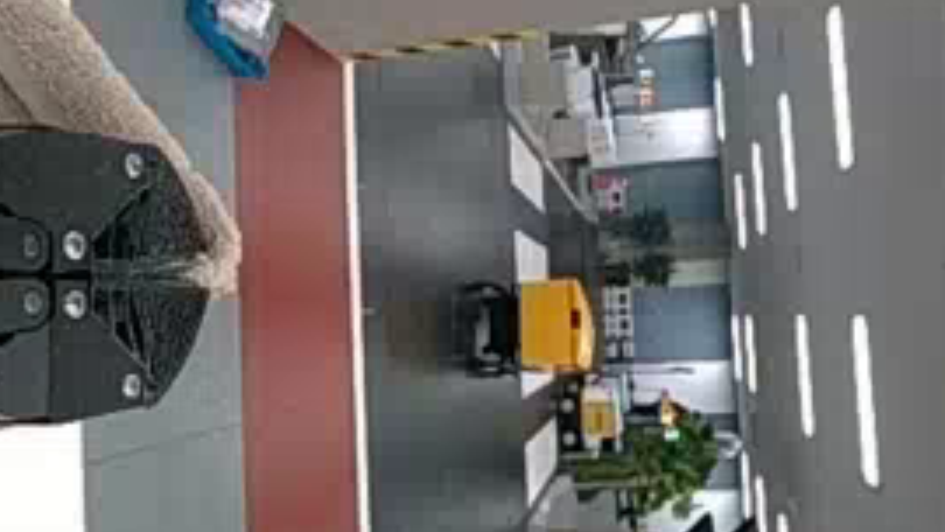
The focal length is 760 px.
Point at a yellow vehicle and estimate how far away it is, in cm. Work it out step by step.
Position in the image: (530, 323)
Edge pixels: (528, 285), (528, 369)
Span in the image = 369 - 285 = 84 px
Real span: about 51.2 cm
Depth = focal length * real span / span in the image = 760 * 51.2 / 84 = 463.2 cm
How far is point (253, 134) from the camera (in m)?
2.334
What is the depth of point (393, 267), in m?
3.547
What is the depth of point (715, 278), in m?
13.341
